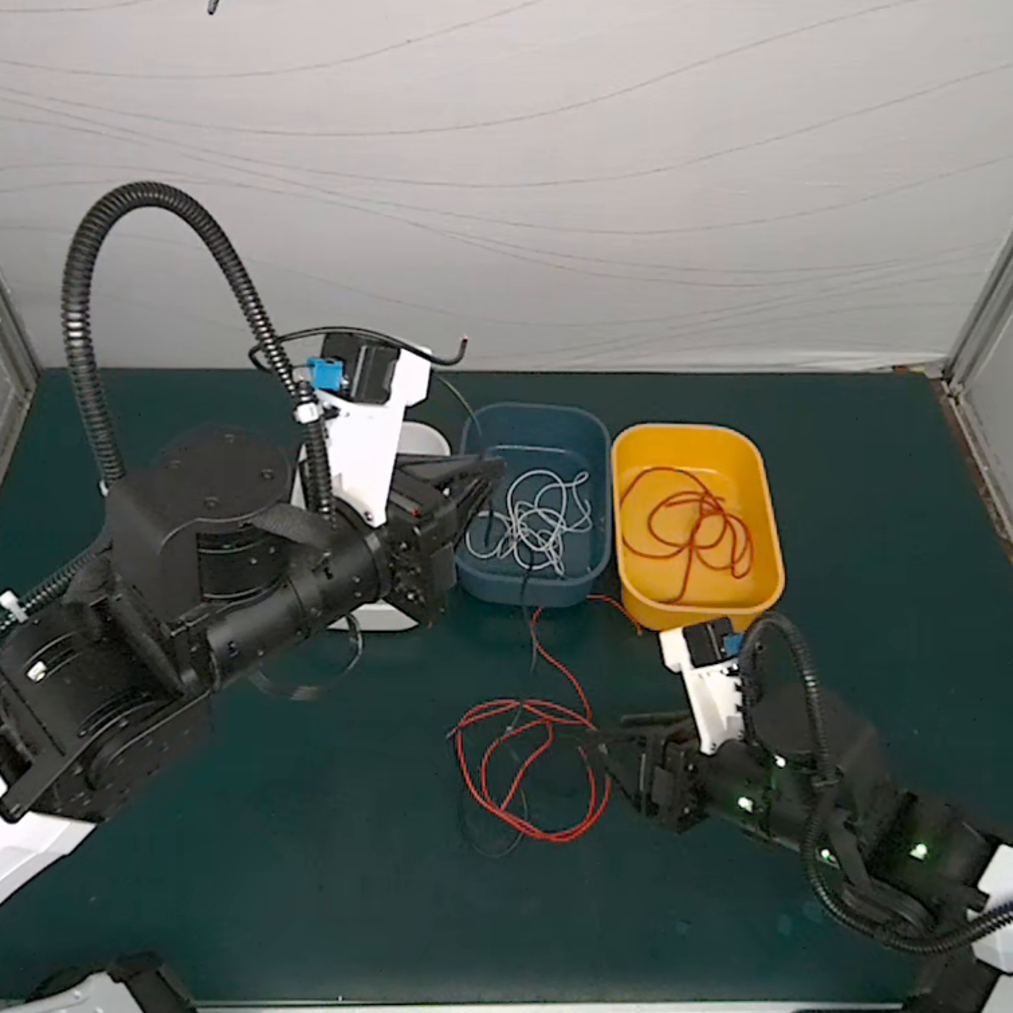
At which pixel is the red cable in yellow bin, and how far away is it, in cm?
(666, 510), 109.7 cm
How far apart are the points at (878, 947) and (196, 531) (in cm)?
47.5
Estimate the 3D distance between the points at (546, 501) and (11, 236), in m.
0.668
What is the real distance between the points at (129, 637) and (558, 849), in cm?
53.7
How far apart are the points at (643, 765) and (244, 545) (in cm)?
42.2
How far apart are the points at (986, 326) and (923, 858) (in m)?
0.809
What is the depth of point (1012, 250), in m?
1.123
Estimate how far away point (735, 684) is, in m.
0.705
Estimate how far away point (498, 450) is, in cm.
111.9
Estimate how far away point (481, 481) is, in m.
0.563
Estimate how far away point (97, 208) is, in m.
0.373
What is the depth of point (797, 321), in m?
1.222
